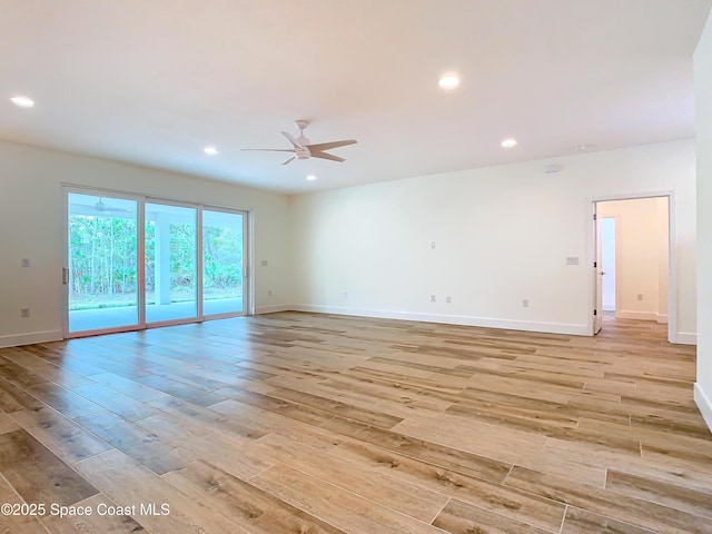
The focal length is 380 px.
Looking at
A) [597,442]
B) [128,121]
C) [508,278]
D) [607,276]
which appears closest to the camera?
[597,442]

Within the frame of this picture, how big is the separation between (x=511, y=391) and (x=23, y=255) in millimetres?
6342

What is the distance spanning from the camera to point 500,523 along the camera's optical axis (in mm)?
1543

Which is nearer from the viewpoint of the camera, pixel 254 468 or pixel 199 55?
pixel 254 468

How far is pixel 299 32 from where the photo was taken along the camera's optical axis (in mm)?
2631

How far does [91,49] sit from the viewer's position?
2.82 meters

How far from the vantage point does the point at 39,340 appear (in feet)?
17.4

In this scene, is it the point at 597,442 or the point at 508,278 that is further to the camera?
the point at 508,278

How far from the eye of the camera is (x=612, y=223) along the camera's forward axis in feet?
25.6

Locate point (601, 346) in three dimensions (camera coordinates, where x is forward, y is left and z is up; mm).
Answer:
(4906, -3182, -1032)

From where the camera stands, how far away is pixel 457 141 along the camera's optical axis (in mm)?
5047

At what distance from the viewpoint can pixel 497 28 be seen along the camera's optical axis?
2.60m

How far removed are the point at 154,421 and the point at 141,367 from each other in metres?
1.63

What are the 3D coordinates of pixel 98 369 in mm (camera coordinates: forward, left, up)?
(3889, 2648, -1058)

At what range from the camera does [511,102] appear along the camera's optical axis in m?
3.80

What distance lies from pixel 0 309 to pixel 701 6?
770cm

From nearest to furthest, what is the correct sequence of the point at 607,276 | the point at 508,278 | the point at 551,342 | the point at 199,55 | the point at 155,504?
1. the point at 155,504
2. the point at 199,55
3. the point at 551,342
4. the point at 508,278
5. the point at 607,276

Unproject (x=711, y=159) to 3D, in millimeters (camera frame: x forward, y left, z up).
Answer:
(2436, -2289, 691)

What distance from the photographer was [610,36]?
2.70m

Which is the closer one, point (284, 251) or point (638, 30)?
point (638, 30)

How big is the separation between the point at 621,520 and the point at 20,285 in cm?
680

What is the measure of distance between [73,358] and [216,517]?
12.7 ft

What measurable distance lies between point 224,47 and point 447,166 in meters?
4.39
